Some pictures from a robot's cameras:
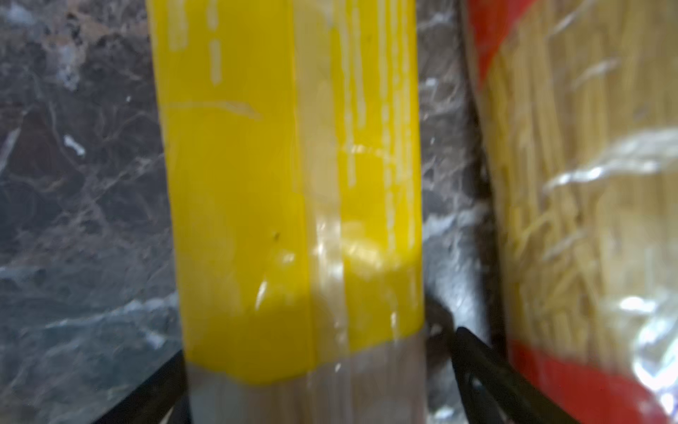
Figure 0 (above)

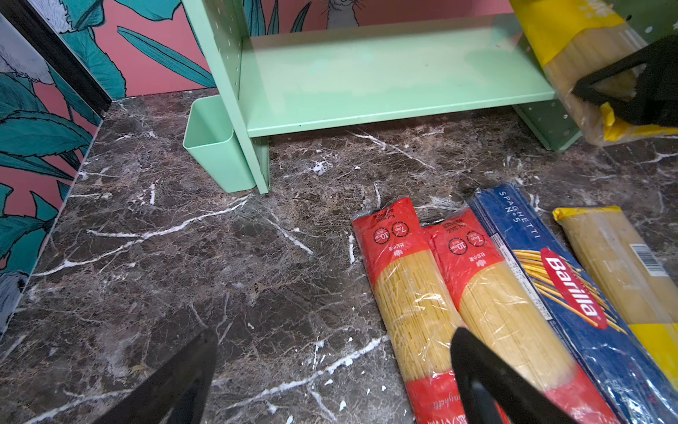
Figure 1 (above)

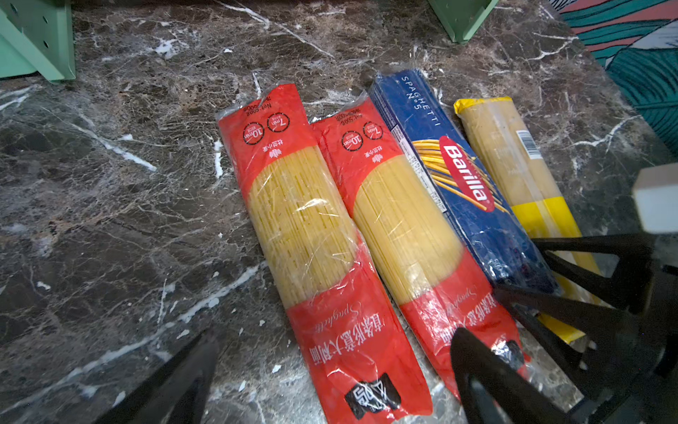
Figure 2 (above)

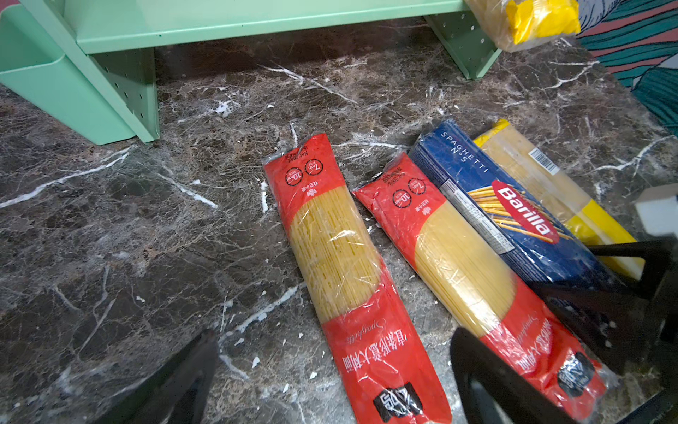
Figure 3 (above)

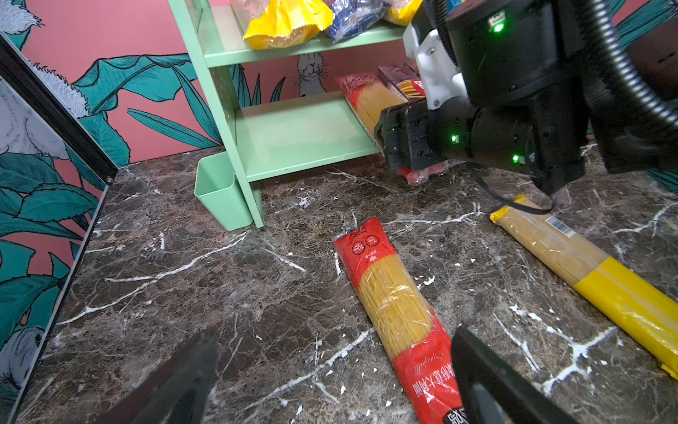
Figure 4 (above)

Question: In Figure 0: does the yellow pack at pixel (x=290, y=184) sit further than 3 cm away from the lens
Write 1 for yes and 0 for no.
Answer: 1

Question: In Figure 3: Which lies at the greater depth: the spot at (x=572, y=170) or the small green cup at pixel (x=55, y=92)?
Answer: The spot at (x=572, y=170).

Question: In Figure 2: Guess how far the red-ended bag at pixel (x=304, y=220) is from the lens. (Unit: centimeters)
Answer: 19.7 cm.

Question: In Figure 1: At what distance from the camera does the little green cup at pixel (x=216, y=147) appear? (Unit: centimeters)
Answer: 28.5 cm.

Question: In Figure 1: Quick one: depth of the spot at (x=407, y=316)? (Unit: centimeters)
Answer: 25.7 cm.

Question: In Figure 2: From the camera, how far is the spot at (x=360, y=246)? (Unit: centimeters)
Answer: 20.5 cm.

